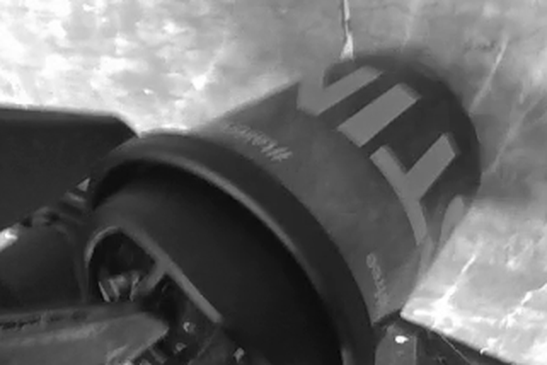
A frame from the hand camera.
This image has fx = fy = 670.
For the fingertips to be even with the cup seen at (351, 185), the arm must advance 4 cm.
